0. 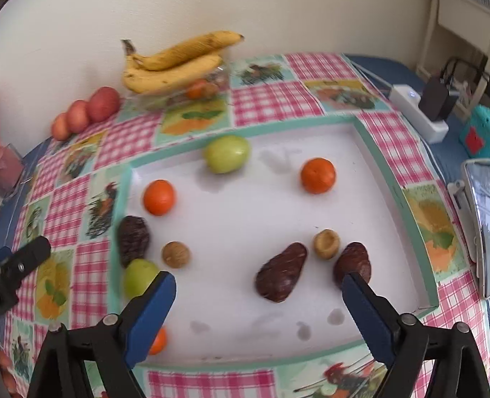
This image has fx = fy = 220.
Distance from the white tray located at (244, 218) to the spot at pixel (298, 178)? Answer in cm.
7.1 cm

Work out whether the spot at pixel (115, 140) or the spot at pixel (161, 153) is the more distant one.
the spot at pixel (115, 140)

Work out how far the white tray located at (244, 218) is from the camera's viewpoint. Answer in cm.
21.4 cm

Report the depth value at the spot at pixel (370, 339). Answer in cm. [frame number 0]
6.4 cm

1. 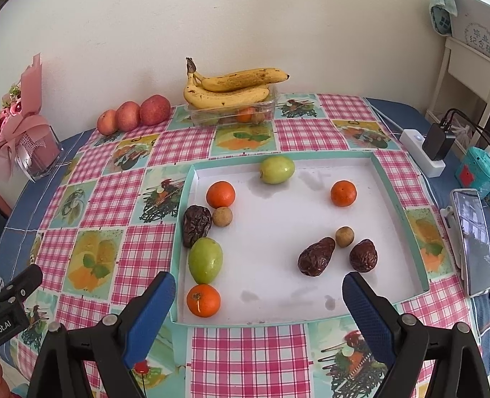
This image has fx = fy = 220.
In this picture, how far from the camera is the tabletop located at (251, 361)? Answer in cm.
17.7 cm

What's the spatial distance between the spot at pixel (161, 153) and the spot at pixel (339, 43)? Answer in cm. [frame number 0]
45.6 cm

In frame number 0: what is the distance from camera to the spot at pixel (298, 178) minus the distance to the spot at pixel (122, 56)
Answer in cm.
-13.0 cm

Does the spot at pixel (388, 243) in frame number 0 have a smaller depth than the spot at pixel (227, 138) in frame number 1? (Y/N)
Y

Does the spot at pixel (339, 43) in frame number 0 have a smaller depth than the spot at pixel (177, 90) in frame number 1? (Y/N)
Y

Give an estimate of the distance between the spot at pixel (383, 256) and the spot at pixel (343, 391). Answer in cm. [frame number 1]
17.1 cm

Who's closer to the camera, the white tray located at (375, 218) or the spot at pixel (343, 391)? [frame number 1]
the spot at pixel (343, 391)

